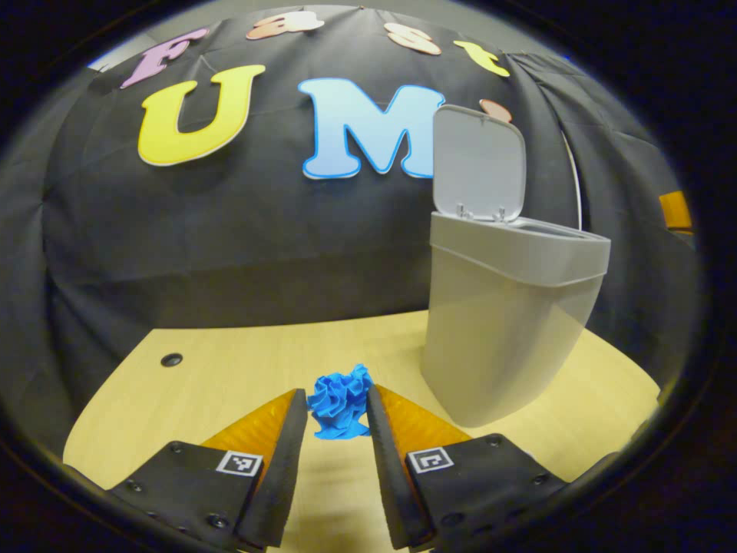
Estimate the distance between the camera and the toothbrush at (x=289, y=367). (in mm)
not found

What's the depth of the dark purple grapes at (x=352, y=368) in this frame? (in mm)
not in frame

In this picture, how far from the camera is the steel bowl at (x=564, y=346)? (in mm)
not in view

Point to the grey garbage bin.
(x=505, y=323)

